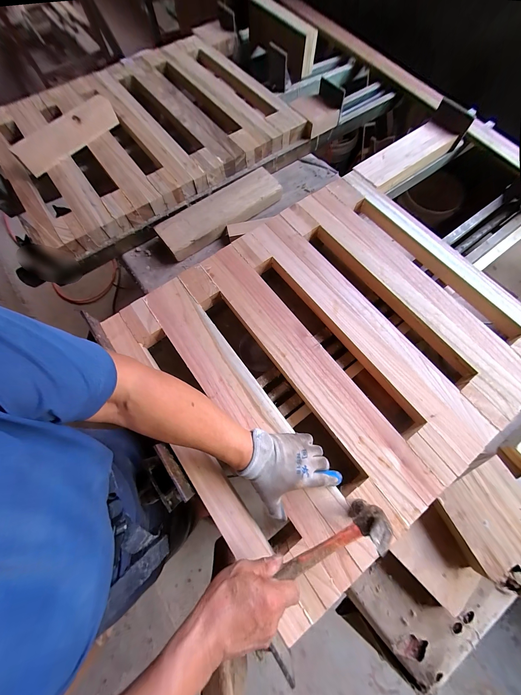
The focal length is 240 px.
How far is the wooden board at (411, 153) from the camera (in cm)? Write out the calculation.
Edge pixels: (368, 182), (445, 130)
Real span ≈ 28.0 cm
Span in the image = √((445 - 368)² + (182 - 130)²) = 93 px
Distance from the camera = focal length · real span / span in the image = 240 · 28.0 / 93 = 72.3 cm
